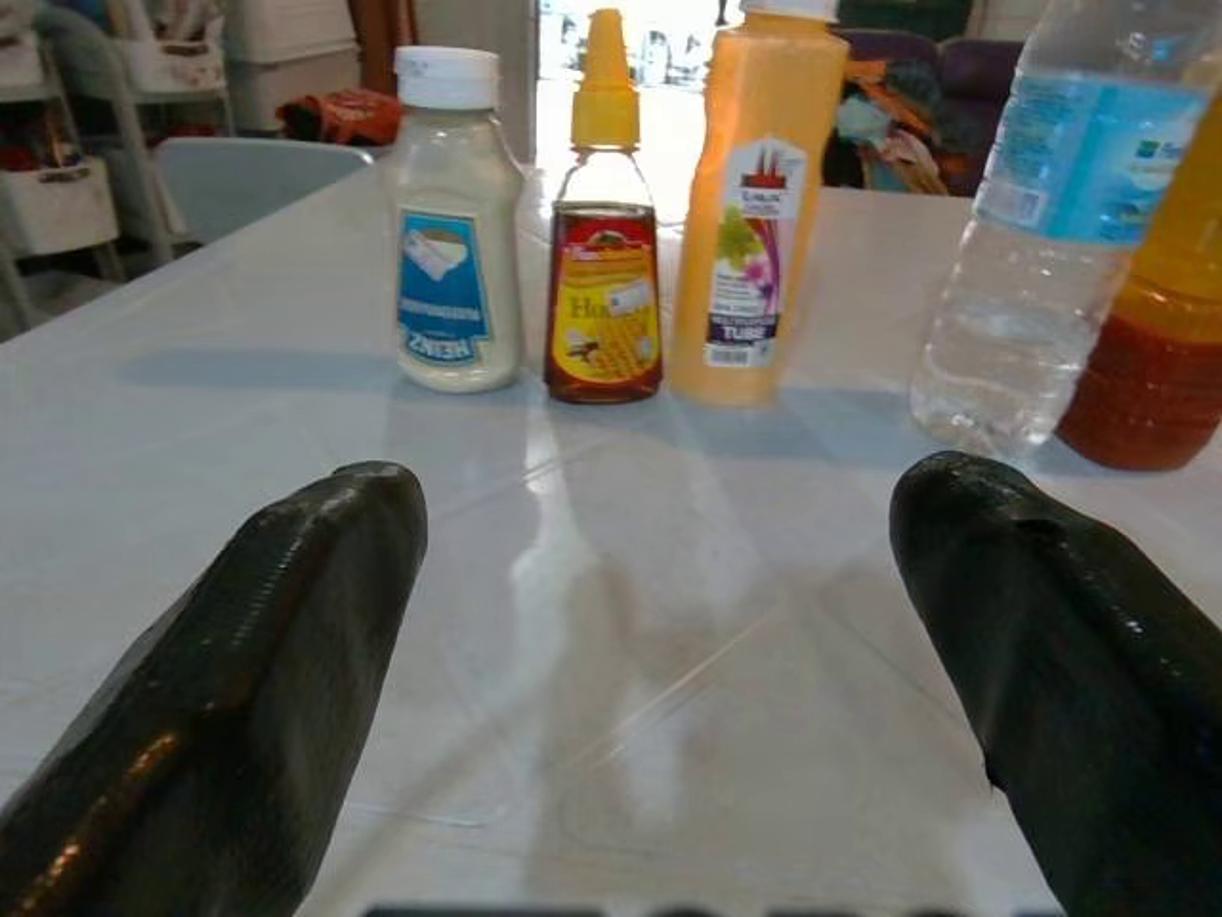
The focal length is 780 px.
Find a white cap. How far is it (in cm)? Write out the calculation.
Location: (440, 77)
Endpoints: (400, 78), (497, 78)
Size in the image = 497 - 400 = 97 px
Actual size ≈ 3.7 cm
Distance = focal length · actual size / size in the image = 780 · 3.7 / 97 = 29.8 cm
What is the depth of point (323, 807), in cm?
7.2
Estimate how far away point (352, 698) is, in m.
0.08
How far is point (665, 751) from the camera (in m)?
0.20
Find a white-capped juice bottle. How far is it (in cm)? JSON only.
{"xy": [778, 65], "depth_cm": 28.7}
